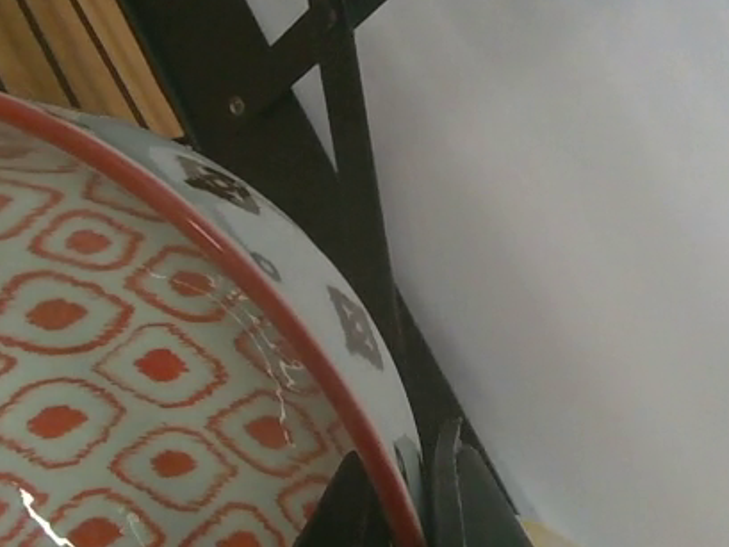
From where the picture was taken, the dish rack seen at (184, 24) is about 0.204 m away.
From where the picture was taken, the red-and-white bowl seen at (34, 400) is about 0.129 m away.
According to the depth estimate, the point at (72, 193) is 0.113 m from the camera.
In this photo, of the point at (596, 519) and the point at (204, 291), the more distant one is the point at (596, 519).
